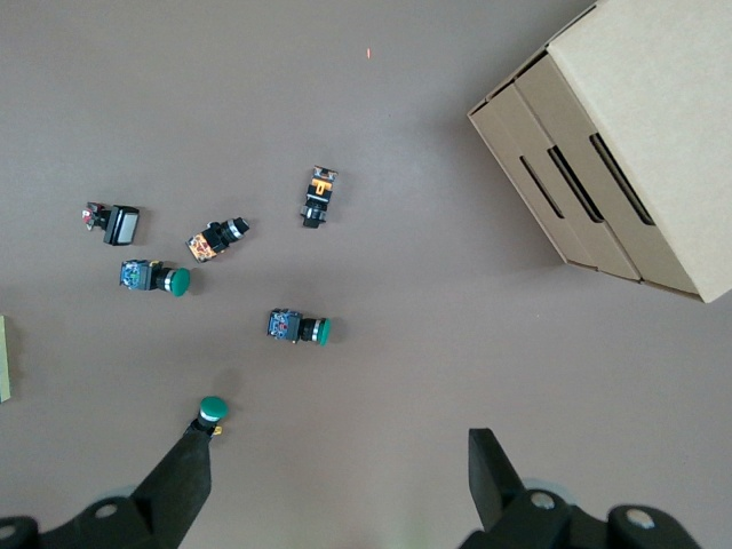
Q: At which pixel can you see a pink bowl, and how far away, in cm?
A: I can't see the pink bowl here.
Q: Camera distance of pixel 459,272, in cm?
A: 60 cm.
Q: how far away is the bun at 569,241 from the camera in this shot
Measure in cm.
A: I don't see any bun in this image.
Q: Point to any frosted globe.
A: No frosted globe in view, so I can't say.
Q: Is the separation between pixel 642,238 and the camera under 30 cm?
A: No.
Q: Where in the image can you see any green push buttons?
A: 300,327
